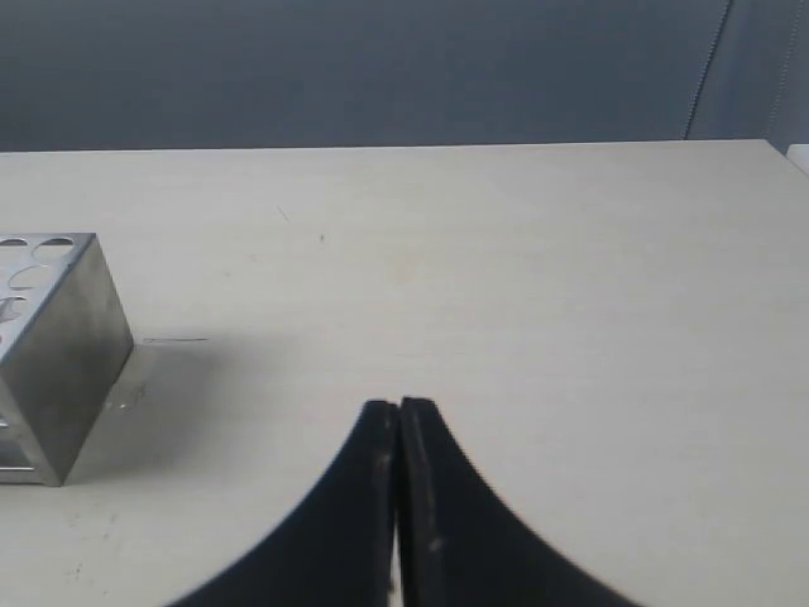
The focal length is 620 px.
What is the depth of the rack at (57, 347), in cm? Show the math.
Real size ≈ 13.1 cm
Edge pixels: (66, 233), (66, 478)
Size in the image = 478 − 233 = 245 px
Distance = focal length × real size / size in the image = 620 × 13.1 / 245 = 33.2 cm
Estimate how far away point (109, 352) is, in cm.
37.2
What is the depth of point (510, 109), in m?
0.865
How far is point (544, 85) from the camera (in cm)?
84.4
